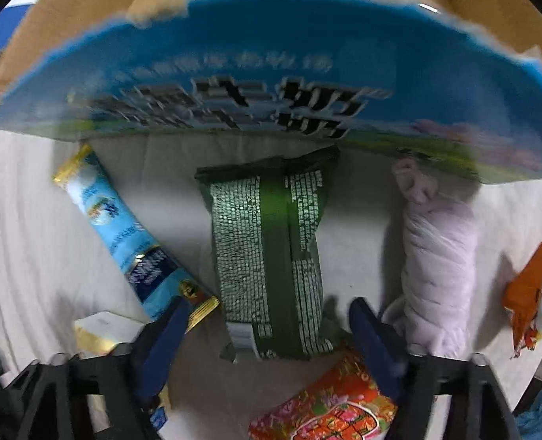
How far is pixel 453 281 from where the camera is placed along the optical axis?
0.297ft

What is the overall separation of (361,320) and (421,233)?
47 millimetres

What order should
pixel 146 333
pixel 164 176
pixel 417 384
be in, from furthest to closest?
pixel 164 176 > pixel 146 333 > pixel 417 384

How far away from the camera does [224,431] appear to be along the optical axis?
12.3 cm

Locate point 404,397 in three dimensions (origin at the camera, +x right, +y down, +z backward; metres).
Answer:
(0.042, 0.054, -0.051)

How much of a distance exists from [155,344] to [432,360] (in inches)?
3.91

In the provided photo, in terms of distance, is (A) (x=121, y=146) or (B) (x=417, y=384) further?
(A) (x=121, y=146)

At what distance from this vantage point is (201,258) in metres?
0.136

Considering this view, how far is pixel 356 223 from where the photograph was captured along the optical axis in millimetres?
116

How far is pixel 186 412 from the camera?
127 mm

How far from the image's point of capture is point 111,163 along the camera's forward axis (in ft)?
0.478

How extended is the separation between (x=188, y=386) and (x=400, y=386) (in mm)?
132

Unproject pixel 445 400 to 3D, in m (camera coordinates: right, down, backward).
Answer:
(0.129, 0.128, -0.103)

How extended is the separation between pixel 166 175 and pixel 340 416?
17.7 centimetres

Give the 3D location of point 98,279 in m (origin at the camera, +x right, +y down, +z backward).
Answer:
(-0.128, 0.042, -0.142)

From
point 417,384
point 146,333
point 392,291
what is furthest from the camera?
point 392,291

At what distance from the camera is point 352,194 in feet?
0.382

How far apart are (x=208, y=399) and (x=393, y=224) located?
0.514ft

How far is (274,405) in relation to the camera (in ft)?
0.388

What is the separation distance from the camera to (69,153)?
0.516 ft

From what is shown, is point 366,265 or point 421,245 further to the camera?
point 366,265

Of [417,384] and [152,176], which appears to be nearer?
[417,384]

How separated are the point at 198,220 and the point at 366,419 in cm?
15.3
